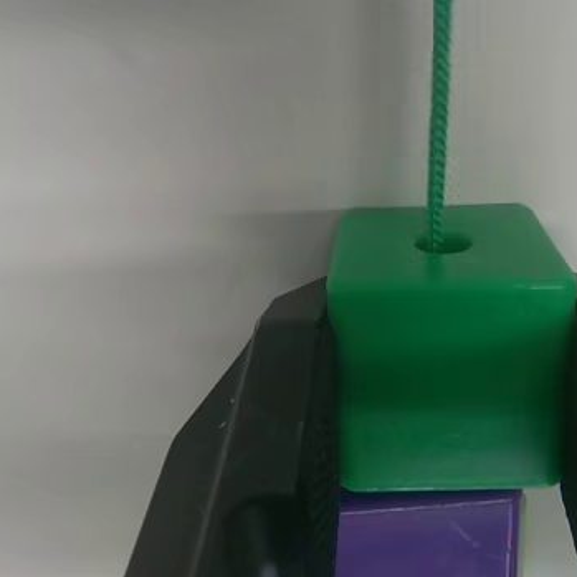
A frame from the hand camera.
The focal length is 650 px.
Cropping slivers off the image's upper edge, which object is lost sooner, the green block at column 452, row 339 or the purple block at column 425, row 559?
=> the green block
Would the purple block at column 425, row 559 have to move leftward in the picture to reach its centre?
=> yes
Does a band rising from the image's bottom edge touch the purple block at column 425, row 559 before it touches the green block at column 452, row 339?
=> yes
